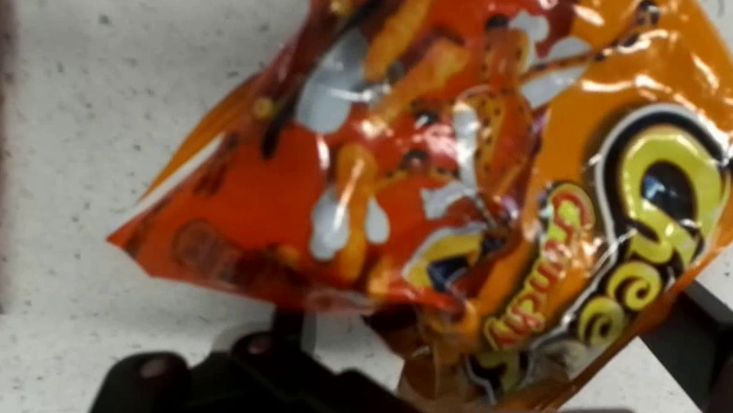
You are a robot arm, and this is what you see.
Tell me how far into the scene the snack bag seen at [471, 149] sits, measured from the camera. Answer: Depth: 11.0 cm.
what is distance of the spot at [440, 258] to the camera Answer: I'd estimate 11.4 cm.
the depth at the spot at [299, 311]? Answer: Its depth is about 13.0 cm.
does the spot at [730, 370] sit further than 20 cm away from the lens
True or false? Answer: false
